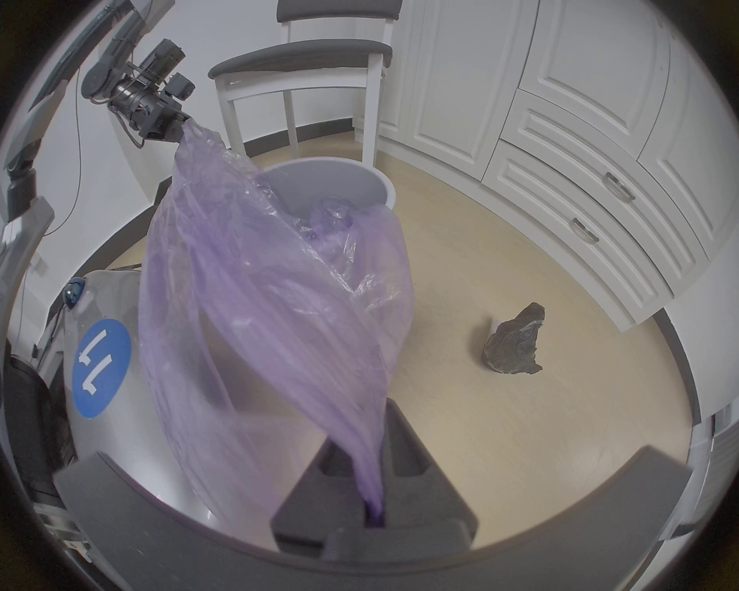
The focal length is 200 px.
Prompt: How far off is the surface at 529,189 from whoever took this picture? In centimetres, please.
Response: Looks like 50.9 cm.

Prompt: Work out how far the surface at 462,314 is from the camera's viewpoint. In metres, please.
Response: I'd estimate 0.421 m.

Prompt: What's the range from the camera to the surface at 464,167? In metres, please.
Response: I'd estimate 0.649 m.

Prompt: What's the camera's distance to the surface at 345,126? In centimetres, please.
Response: It's 106.8 cm away.

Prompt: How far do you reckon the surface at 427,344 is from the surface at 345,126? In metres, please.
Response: Straight line: 1.423 m.

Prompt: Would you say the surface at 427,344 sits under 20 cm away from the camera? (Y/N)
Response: N.

